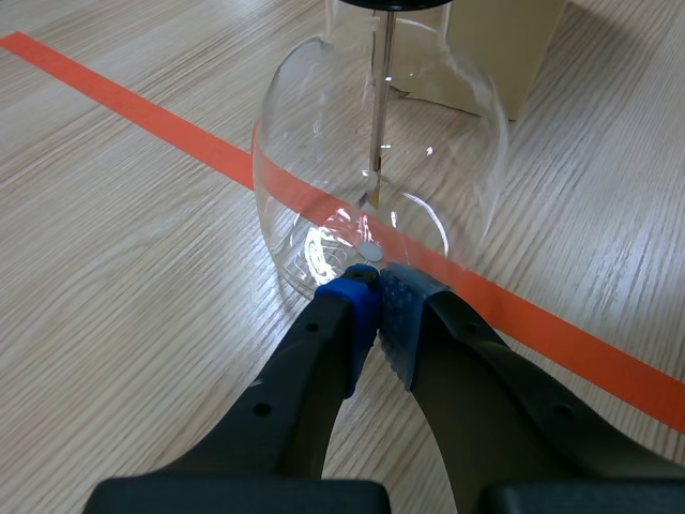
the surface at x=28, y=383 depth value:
16.7 cm
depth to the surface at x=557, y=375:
16.3 cm
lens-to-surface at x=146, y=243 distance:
20.5 cm
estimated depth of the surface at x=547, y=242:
20.0 cm
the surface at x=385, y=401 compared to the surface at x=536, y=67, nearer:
the surface at x=385, y=401
